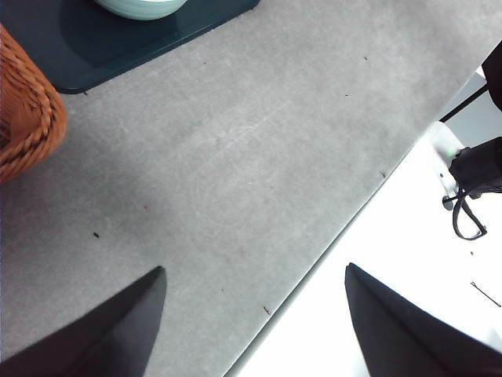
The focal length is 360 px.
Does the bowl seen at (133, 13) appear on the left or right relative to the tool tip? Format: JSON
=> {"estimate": "left"}
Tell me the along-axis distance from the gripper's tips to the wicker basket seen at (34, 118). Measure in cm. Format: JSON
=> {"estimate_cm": 13.0}
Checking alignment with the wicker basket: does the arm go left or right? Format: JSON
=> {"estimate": "left"}
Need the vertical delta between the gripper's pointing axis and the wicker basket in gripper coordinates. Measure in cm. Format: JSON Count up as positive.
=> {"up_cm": 3.2}
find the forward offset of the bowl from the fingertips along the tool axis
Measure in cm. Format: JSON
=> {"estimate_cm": 25.6}
